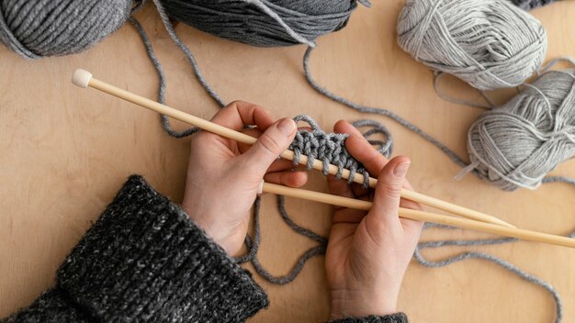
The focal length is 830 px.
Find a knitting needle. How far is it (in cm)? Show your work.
Position in the image: (288, 153)
Edges: (72, 80), (512, 227)
Size in the image = √((512 - 72)² + (227 - 80)²) = 464 px
Physical size ≈ 35.0 cm
Distance from the camera = focal length × physical size / size in the image = 830 × 35.0 / 464 = 62.6 cm
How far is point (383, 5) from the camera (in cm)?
71.7
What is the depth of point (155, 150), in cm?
68.2
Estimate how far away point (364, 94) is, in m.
0.710
